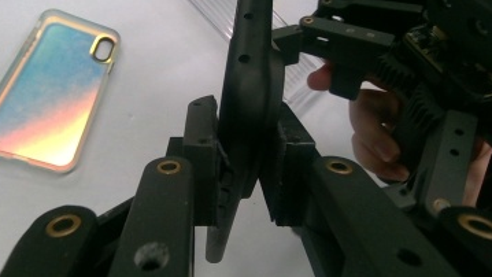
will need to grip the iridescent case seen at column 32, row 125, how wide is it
7.5 centimetres
